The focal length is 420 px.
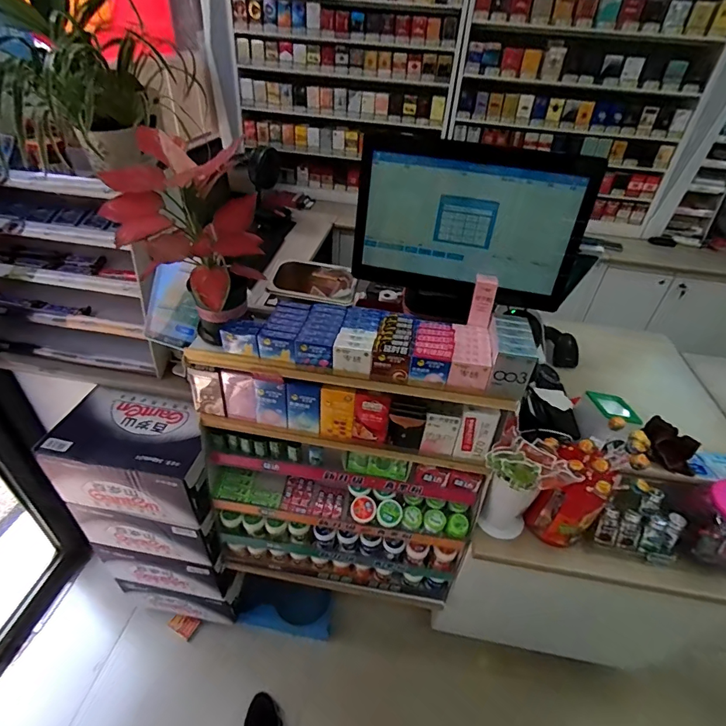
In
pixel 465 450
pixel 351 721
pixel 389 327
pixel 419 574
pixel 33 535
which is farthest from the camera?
pixel 33 535

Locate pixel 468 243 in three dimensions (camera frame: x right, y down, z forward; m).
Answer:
(0.186, -0.211, 0.748)

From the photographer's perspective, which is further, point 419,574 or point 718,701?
point 718,701

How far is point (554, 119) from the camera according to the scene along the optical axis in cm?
184.4

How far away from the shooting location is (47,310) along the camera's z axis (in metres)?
1.010

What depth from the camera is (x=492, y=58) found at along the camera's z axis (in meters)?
1.750

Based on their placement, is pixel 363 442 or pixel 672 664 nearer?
pixel 363 442

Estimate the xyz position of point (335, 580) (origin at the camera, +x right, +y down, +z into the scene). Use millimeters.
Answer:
(-73, 572, 1114)

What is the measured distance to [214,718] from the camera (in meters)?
1.173

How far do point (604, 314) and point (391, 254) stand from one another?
5.423 feet

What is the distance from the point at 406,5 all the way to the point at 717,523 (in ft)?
6.696

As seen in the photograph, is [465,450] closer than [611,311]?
Yes

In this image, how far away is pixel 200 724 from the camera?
1.165 metres

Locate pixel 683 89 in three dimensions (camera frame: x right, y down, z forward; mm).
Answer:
(1288, -1098, 1702)

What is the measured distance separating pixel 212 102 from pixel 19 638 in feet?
7.186

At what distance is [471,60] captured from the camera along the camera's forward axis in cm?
175.8

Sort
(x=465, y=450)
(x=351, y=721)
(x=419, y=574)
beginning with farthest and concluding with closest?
1. (x=351, y=721)
2. (x=419, y=574)
3. (x=465, y=450)

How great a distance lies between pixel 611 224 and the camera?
2039mm

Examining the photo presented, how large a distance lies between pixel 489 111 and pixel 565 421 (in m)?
1.539

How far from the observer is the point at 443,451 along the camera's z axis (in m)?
0.809

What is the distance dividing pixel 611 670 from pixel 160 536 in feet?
4.409

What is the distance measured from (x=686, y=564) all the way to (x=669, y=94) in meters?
1.825

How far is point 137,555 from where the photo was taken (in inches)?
44.11
